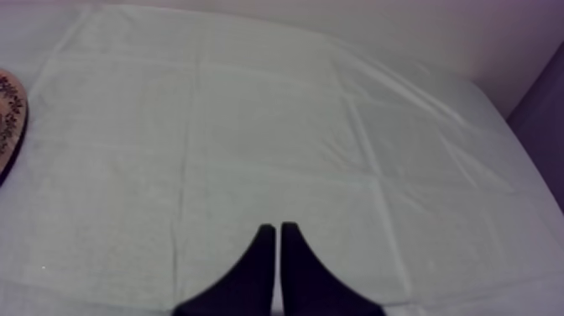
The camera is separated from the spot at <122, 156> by 308 mm.
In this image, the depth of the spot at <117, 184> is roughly 285 mm.
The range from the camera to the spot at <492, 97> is 768 mm.
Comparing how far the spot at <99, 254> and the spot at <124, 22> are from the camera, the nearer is the spot at <99, 254>.
